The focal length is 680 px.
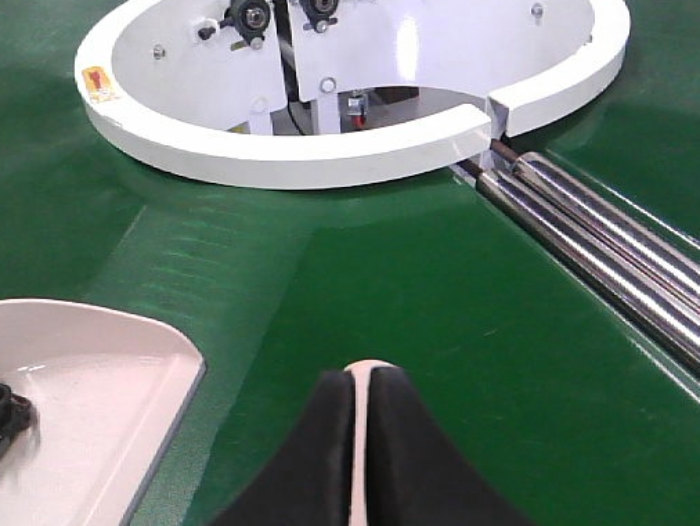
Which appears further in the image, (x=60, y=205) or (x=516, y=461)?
(x=60, y=205)

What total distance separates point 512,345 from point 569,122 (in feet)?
1.03

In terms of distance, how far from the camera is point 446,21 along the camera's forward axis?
1052mm

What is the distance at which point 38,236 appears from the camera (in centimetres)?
59.5

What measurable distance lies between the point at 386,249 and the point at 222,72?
1.899ft

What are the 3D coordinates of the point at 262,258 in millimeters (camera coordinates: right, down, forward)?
(-70, -4, 552)

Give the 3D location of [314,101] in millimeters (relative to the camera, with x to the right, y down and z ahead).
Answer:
(-59, -273, 1154)

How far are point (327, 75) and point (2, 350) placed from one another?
79.0cm

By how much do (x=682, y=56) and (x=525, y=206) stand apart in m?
0.35

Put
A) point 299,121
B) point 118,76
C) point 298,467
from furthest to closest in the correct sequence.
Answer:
point 299,121 > point 118,76 > point 298,467

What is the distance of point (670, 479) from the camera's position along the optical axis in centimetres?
38.4

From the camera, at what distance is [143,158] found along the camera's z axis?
658 mm

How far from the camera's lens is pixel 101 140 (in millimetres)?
708

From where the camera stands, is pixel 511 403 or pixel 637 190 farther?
pixel 637 190

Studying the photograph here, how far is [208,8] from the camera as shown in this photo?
0.96 meters

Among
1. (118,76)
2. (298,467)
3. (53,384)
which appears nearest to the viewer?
(298,467)

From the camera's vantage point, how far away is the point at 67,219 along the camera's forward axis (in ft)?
2.00

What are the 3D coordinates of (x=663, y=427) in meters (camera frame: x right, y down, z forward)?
(0.186, 0.097, 0.409)

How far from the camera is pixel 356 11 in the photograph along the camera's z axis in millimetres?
1066

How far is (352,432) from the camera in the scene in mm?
99

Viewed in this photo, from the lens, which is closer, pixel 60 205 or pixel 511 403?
pixel 511 403

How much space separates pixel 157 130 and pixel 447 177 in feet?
0.90

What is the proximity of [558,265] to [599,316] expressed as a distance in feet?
0.19
